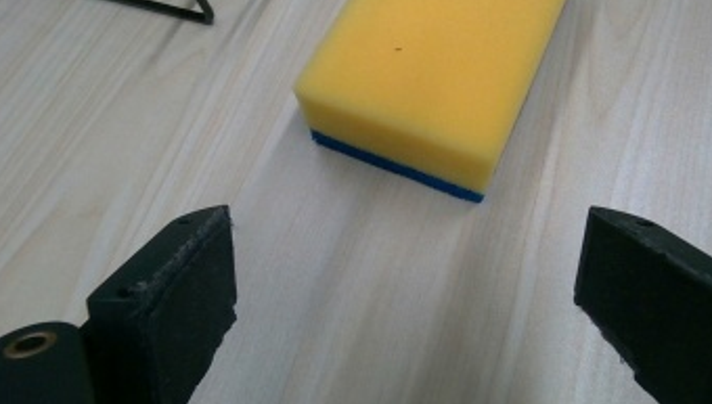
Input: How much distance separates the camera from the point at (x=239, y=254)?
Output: around 16.5 cm
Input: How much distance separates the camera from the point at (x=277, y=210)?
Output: around 16.9 cm
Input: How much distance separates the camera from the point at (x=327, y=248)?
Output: around 16.2 cm
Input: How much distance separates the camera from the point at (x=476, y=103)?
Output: around 13.9 cm
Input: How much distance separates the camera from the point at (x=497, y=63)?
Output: around 14.4 cm
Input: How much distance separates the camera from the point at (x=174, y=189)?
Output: around 17.8 cm
